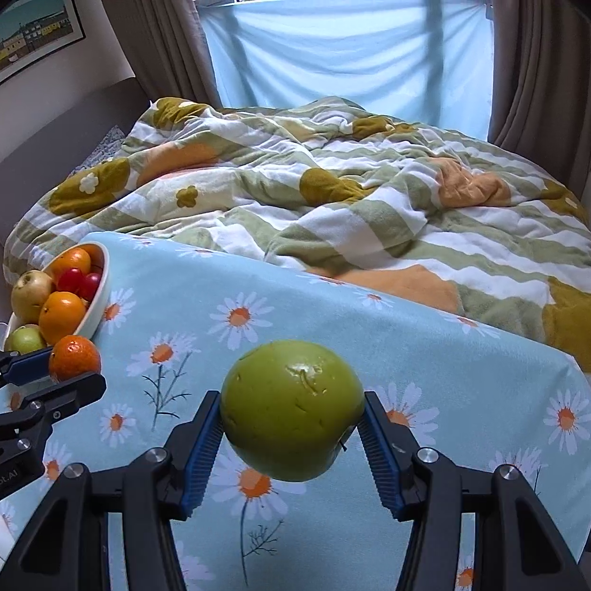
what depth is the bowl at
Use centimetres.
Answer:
29.4
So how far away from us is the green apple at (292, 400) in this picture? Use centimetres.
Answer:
9.0
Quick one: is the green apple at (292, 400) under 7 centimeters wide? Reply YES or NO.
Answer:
YES
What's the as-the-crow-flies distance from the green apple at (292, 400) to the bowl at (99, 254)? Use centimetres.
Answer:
32.8
